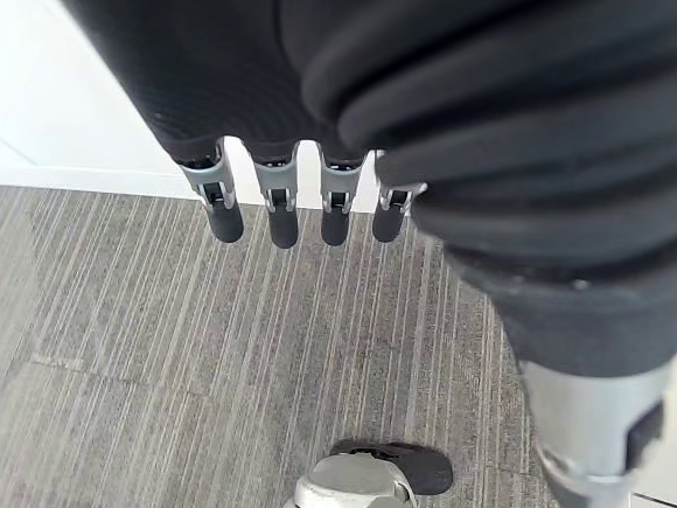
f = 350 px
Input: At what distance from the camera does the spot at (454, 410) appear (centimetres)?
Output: Around 48.3 cm.
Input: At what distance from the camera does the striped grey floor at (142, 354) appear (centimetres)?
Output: Around 58.3 cm.
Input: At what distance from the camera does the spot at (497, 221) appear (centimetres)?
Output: Around 6.0 cm.
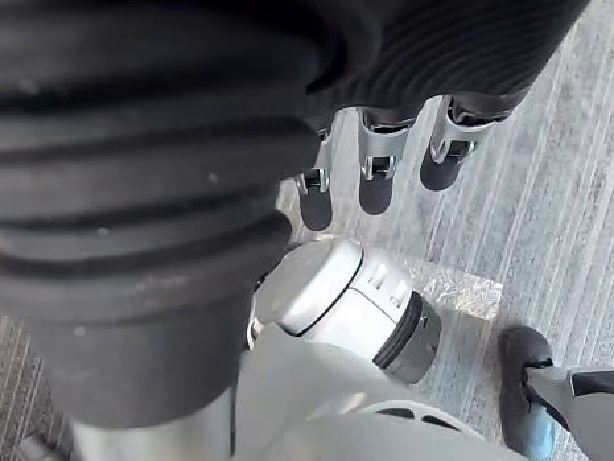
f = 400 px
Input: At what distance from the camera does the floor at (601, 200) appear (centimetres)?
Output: Around 60.4 cm.
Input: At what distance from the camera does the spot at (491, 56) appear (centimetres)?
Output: Around 8.8 cm.
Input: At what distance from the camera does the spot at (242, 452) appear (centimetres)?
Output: Around 10.5 cm.
